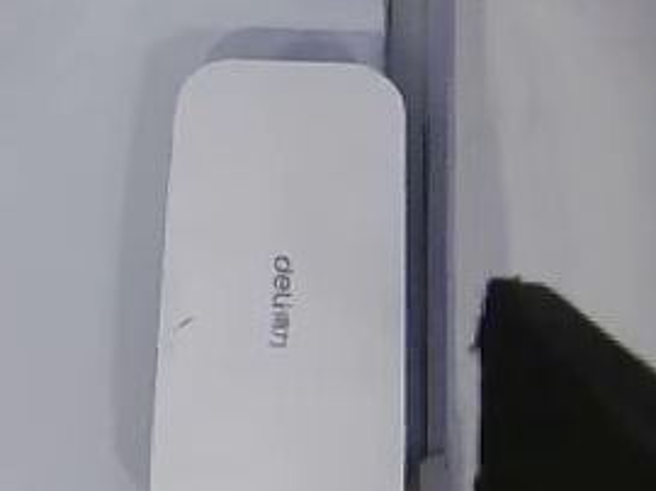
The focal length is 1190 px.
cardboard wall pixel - Not in frame
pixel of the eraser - (278,322)
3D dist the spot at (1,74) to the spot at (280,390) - 131 mm
